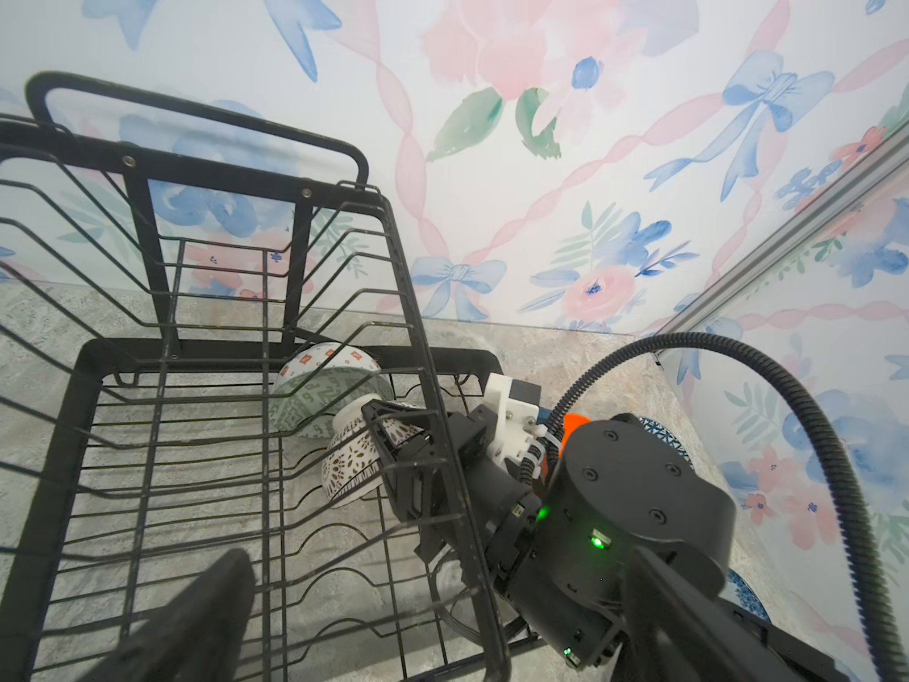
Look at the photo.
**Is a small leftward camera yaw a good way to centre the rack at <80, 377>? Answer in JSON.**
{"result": "yes"}

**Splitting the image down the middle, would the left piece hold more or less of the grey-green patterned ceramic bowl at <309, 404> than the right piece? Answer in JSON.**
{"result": "more"}

